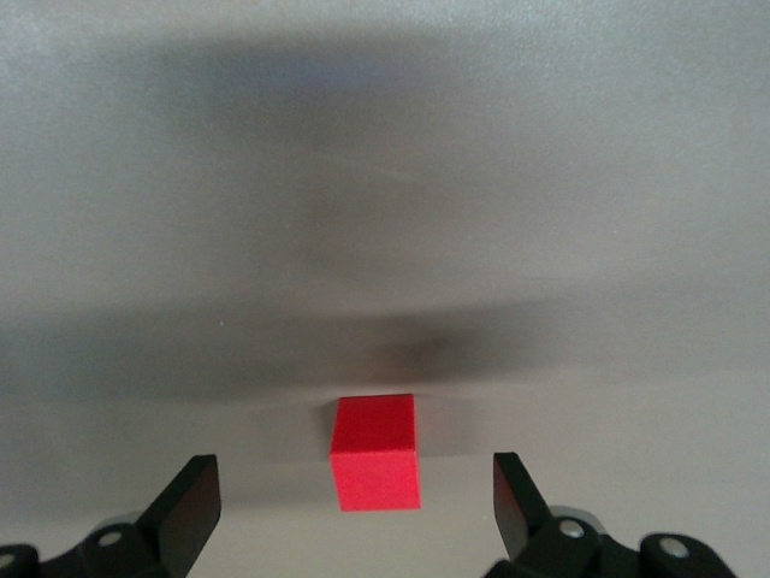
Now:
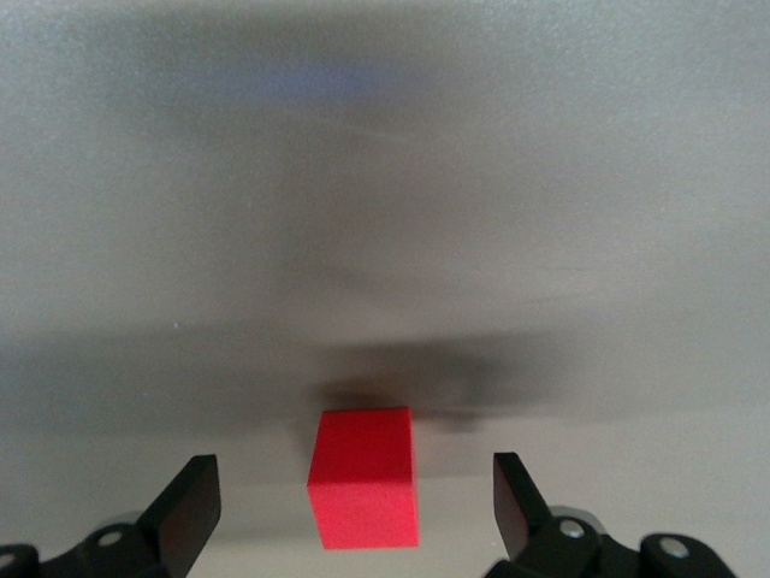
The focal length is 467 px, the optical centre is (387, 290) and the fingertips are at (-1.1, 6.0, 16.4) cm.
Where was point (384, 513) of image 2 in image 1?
[393, 480]
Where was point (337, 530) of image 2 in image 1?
[353, 494]
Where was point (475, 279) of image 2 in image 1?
[473, 261]
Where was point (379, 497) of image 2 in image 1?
[389, 466]
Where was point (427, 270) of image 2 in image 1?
[429, 253]
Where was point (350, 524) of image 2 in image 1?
[364, 489]
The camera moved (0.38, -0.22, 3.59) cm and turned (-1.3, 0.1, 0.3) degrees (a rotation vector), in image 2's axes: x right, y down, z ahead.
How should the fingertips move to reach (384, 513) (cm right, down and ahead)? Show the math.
Match in image 1: (393, 480)
Lens distortion: small
Corrected for the turn = (393, 480) rotated by (1.3, -0.1, -0.3) degrees = (393, 468)
Shift in y = 468 − 513 = -45 px
Pixels from centre = 468 − 290 = 178 px
Depth = (focal length × move down − pixels from centre × move ahead) / shift = (467 × (-0.22) − 178 × 3.59) / (-45) = (-102.74 − 639.02) / (-45) = -741.76 / (-45) = 16.5 cm
Right of the camera = (x − centre x) × depth / focal length = (384 − 387) × 16.5 / 467 = -0.1 cm
Down from the camera = (y − centre y) × depth / focal length = (513 − 290) × 16.5 / 467 = 7.9 cm
Offset = (right, down, depth) − fingertips = (-0.1, 7.9, 16.5) − (-1.1, 6.0, 16.4) = (1.0, 1.9, 0.1) cm
Would closing now pinch that exact spot? no
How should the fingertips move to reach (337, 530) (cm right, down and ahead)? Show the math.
Match in image 1: (353, 494)
Lens distortion: small
Corrected for the turn = (353, 494) rotated by (1.3, -0.1, -0.3) degrees = (354, 482)
Shift in y = 482 − 530 = -48 px
Pixels from centre = 482 − 290 = 192 px
Depth = (focal length × move down − pixels from centre × move ahead) / shift = (467 × (-0.22) − 192 × 3.59) / (-48) = (-102.74 − 689.28) / (-48) = -792.02 / (-48) = 16.5 cm
Right of the camera = (x − centre x) × depth / focal length = (337 − 387) × 16.5 / 467 = -1.8 cm
Down from the camera = (y − centre y) × depth / focal length = (530 − 290) × 16.5 / 467 = 8.5 cm
Offset = (right, down, depth) − fingertips = (-1.8, 8.5, 16.5) − (-1.1, 6.0, 16.4) = (-0.7, 2.5, 0.1) cm
Would closing now pinch that exact spot? no
